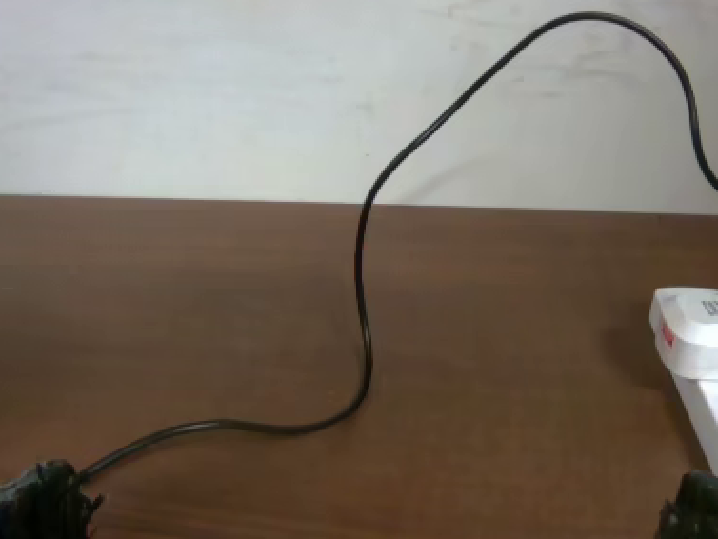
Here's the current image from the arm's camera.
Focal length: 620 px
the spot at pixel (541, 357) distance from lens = 40 centimeters.
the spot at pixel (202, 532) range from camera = 29 centimeters.
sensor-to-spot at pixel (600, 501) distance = 30 centimeters.
